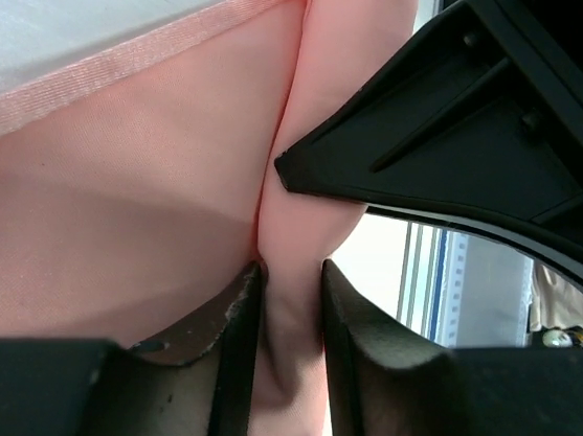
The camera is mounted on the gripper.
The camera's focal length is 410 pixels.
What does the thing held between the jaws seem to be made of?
It seems to be made of soft woven fabric.
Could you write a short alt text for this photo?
Close-up of black gripper fingers pinching a fold of pink cloth.
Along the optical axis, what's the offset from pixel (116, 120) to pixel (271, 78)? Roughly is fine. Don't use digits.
Five centimetres.
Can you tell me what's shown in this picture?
Black gripper fingers are holding a bunched fold of pink fabric, with a stitched hem at the upper left and a blurry, light-coloured background on the right.
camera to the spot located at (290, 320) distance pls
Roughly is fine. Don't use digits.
Fourteen centimetres.
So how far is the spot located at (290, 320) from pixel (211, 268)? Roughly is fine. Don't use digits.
Three centimetres.
